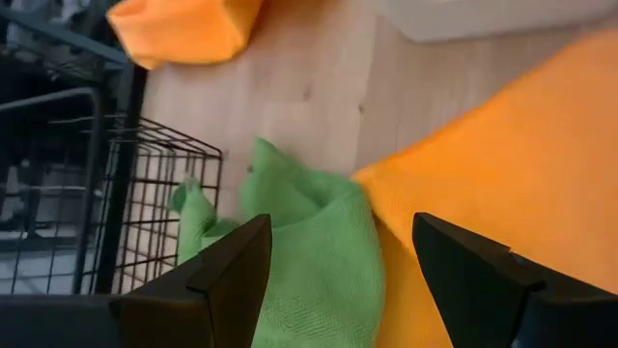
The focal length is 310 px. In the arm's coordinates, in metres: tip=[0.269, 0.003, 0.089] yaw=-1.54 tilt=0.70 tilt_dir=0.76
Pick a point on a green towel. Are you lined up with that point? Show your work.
Green towel: pixel (321, 313)
Spot straight below the gripper: (394, 229)
Error right in the image: about -0.041 m
Error up in the image: about -0.046 m
Image right, in the arm's axes = (cos(yaw), sin(yaw)) = (cos(-1.54), sin(-1.54)) = (0.031, -1.000)
Image up, in the arm's axes = (-sin(yaw), cos(yaw)) = (1.000, 0.031)
Move = error right * image right + error up * image up = -0.041 * (0.031, -1.000) + (-0.046) * (1.000, 0.031) = (-0.047, 0.040) m
New position = tip + move = (0.269, 0.003) + (-0.047, 0.040) = (0.222, 0.043) m
Distance to move = sqrt((-0.047)^2 + 0.040^2) = 0.062 m
Lined up (within 0.02 m)? 0.062 >= 0.02, so no
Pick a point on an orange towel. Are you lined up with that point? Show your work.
Orange towel: pixel (170, 30)
Spot straight below the gripper: (394, 229)
Error right in the image: about -0.210 m
Error up in the image: about 0.191 m
Image right, in the arm's axes = (cos(yaw), sin(yaw)) = (cos(-1.54), sin(-1.54)) = (0.031, -1.000)
Image up, in the arm's axes = (-sin(yaw), cos(yaw)) = (1.000, 0.031)
Move = error right * image right + error up * image up = -0.210 * (0.031, -1.000) + 0.191 * (1.000, 0.031) = (0.184, 0.216) m
New position = tip + move = (0.269, 0.003) + (0.184, 0.216) = (0.453, 0.219) m
Distance to move = sqrt(0.184^2 + 0.216^2) = 0.284 m
Lined up (within 0.02 m)? 0.284 >= 0.02, so no
